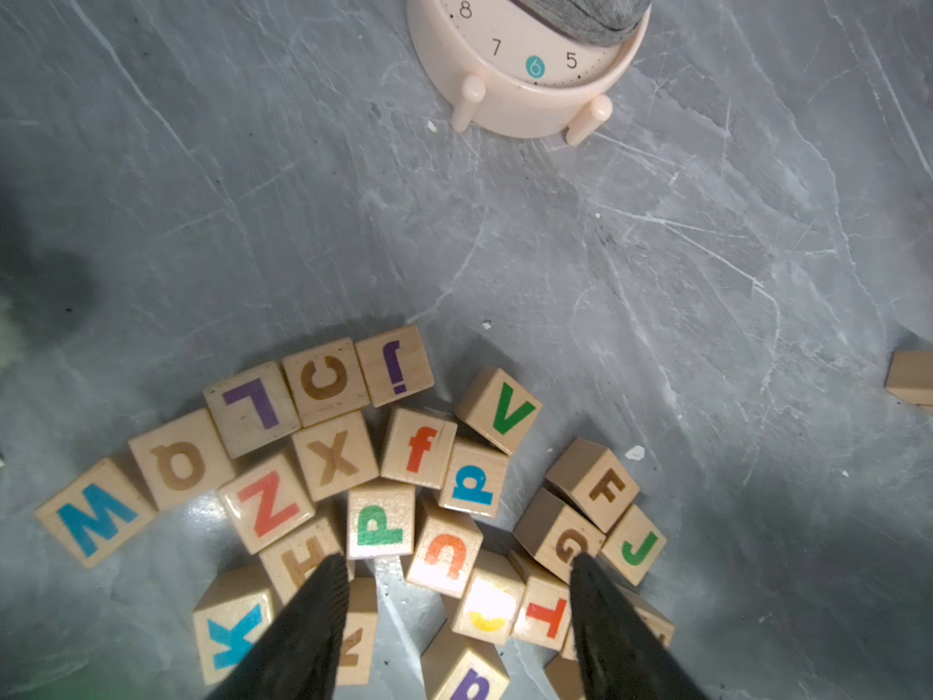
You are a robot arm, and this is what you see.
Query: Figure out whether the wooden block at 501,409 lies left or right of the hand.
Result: right
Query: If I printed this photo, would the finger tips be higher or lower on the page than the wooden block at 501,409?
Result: lower
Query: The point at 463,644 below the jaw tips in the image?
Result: yes
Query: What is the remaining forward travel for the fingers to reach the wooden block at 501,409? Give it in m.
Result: 0.092 metres
